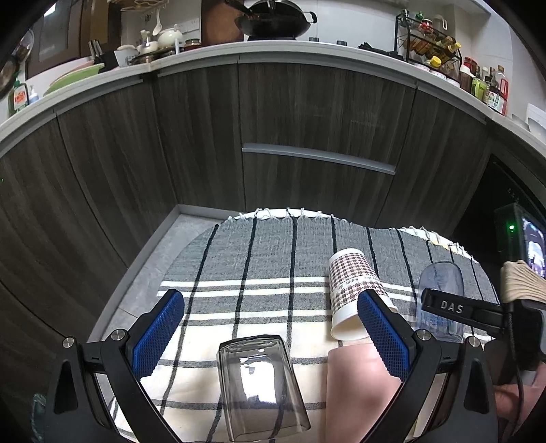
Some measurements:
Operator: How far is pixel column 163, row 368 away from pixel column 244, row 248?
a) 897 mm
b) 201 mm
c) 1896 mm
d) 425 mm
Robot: b
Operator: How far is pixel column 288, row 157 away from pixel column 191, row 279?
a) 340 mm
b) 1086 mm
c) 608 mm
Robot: c
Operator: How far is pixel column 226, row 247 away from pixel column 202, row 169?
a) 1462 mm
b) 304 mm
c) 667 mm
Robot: c
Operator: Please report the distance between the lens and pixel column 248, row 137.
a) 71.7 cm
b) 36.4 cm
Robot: a
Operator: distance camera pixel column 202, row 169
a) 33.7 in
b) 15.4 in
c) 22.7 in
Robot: a
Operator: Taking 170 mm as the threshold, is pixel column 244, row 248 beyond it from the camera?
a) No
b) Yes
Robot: b
